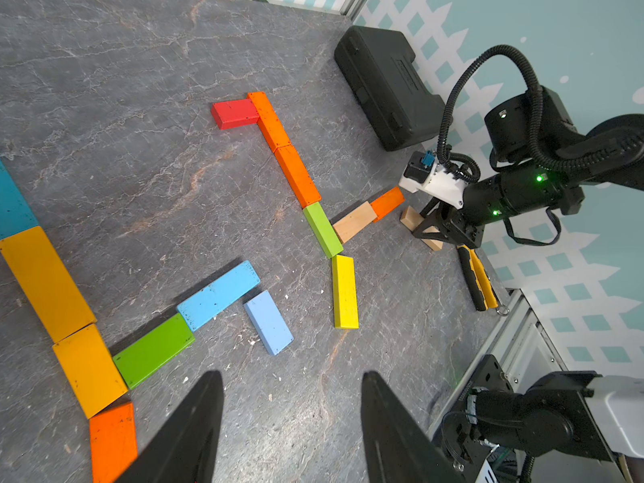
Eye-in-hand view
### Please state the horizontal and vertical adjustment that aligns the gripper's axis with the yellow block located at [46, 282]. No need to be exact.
20 cm to the left / 4 cm down.

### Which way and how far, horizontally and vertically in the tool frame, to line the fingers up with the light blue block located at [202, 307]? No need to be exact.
9 cm to the left / 9 cm down.

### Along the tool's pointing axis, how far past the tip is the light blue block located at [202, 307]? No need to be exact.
14 cm.

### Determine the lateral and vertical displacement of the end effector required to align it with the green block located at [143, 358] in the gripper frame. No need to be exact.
13 cm to the left / 10 cm down.

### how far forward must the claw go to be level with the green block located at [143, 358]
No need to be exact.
10 cm.

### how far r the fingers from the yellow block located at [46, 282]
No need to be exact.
23 cm.

